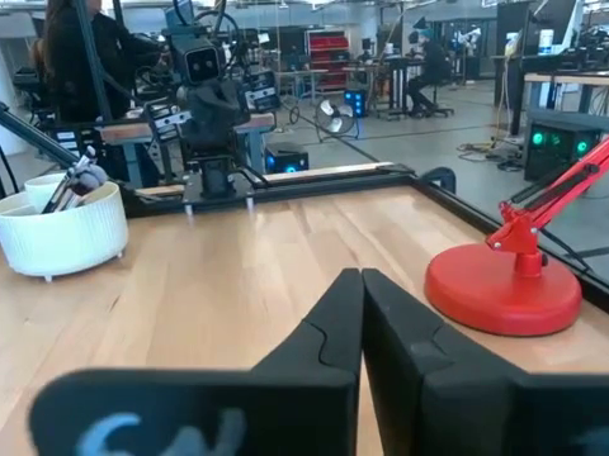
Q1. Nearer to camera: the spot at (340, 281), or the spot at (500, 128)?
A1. spot at (340, 281)

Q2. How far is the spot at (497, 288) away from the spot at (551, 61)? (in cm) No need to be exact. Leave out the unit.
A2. 379

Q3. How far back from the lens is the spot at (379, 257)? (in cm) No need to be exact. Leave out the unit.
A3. 53

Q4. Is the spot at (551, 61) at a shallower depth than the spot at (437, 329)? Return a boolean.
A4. false

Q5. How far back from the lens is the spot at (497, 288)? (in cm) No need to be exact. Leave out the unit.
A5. 40

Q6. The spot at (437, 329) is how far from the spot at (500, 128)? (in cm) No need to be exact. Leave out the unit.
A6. 471

